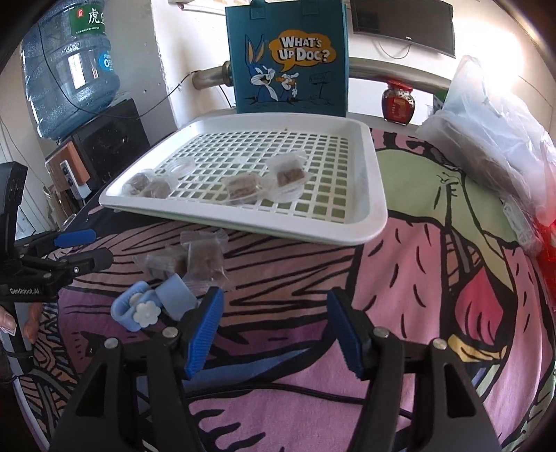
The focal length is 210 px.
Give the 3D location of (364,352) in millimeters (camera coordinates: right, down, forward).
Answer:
(33, 43, 65)

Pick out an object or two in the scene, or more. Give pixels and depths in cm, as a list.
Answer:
- counter [434, 278]: 13.1 cm
- blue clip [139, 309]: 11.6 cm

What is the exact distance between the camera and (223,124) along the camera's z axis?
33.7 cm

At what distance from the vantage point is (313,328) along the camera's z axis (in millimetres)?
122

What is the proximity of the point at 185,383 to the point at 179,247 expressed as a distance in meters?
0.099

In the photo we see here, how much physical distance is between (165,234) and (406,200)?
0.826ft

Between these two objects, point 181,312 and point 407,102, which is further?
point 407,102

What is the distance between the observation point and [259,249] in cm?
17.0

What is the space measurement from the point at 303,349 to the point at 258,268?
6.8 cm

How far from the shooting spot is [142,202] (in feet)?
0.552

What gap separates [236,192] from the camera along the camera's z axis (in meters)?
0.177

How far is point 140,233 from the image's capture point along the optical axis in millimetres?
198

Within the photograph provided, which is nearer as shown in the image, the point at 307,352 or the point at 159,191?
the point at 307,352

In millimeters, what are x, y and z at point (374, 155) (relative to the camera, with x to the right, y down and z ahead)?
(103, -83, 195)

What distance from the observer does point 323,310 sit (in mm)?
130

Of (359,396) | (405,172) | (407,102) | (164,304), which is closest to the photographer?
(359,396)

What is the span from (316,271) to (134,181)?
0.238 meters

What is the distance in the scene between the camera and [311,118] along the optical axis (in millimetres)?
293
